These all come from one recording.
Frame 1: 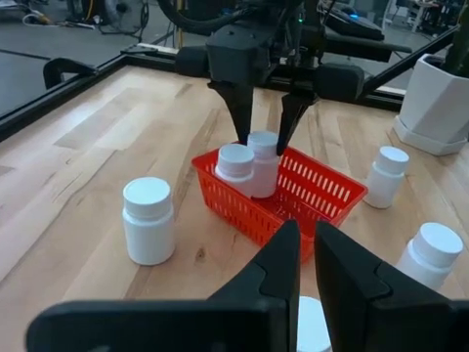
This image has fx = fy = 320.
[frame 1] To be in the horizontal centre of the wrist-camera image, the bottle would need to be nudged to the right.
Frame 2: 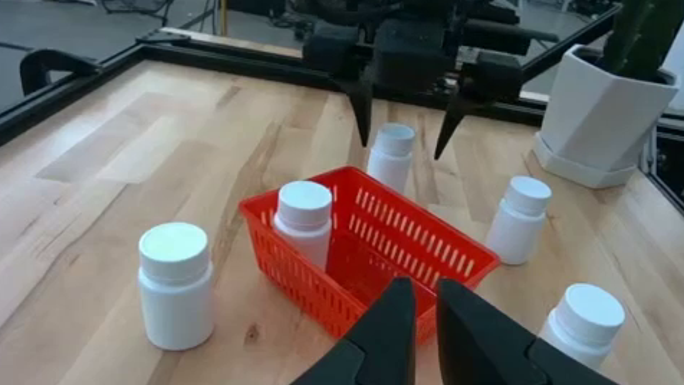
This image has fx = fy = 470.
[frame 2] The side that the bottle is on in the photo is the left.
